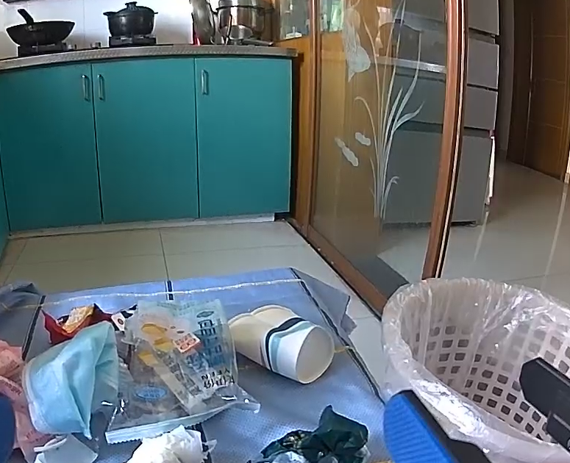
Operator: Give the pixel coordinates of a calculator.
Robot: There isn't a calculator in this view.
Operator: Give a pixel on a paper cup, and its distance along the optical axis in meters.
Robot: 284,342, 0.38 metres
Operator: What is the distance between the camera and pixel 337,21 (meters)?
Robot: 1.50 metres
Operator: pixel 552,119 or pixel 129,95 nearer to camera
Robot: pixel 129,95
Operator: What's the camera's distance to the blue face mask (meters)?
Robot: 0.26 metres
